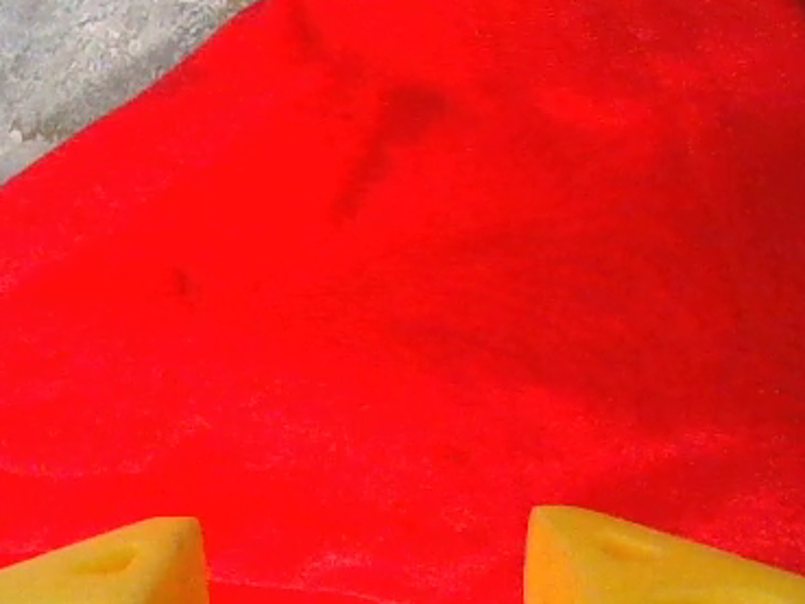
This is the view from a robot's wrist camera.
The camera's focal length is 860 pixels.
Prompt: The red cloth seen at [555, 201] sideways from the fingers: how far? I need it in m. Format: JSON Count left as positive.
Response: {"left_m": -0.029}

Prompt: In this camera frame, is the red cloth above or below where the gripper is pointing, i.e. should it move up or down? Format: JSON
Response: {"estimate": "up"}

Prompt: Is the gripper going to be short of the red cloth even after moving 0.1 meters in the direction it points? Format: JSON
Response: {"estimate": false}

